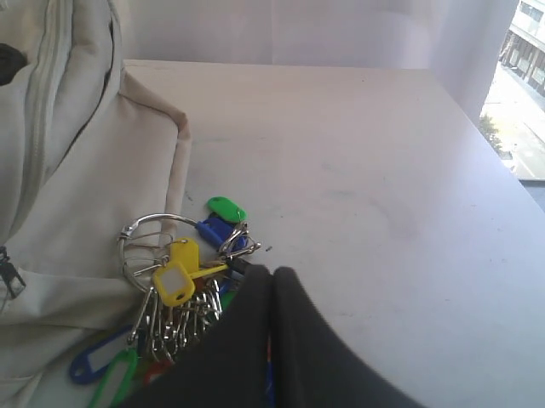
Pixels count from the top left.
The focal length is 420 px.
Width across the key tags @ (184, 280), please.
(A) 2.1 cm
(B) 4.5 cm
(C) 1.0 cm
(A) 2.1 cm
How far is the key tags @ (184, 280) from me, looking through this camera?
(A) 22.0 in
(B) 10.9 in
(B) 10.9 in
